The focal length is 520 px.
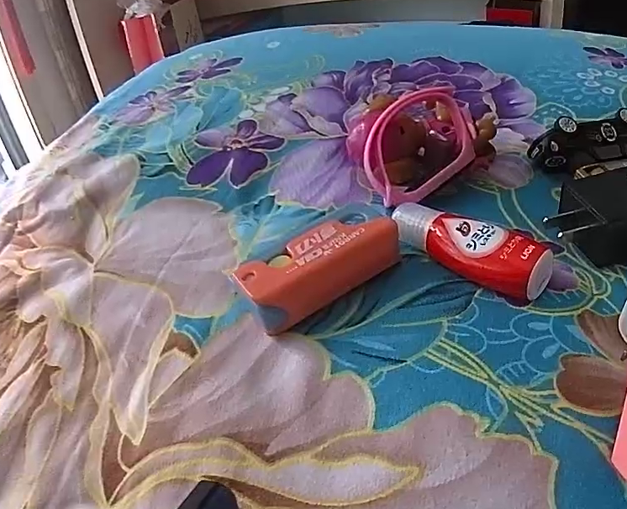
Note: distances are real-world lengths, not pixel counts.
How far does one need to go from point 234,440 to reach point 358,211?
0.133m

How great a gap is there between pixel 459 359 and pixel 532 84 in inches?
10.23

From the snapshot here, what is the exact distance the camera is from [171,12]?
128.2 centimetres

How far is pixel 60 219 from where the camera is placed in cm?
31.3

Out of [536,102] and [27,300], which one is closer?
[27,300]

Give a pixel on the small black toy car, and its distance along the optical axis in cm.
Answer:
(587, 138), 24.2 cm

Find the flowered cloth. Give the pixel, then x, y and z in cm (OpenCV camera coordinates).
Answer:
[356,499], at (1.1, 7.7, 14.9)

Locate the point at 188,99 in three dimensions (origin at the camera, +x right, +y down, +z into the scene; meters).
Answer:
(-0.113, -0.135, 0.429)

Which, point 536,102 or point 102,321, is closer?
point 102,321

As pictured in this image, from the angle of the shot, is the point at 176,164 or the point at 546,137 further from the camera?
the point at 176,164

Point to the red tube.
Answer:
(482, 251)

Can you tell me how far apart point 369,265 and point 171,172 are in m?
0.174

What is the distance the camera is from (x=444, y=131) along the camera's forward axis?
274 millimetres

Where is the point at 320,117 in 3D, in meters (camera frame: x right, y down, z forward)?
(0.002, -0.095, 0.352)

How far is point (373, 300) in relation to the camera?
0.212 meters

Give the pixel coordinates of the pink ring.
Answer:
[415, 146]

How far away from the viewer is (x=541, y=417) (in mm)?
153

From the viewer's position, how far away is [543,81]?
0.347m

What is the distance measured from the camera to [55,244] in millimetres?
299

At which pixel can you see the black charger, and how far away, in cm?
(600,222), 19.3 cm

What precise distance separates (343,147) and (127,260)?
0.144 m

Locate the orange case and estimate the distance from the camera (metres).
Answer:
[318,272], 0.207 metres

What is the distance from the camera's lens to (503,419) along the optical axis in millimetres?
156
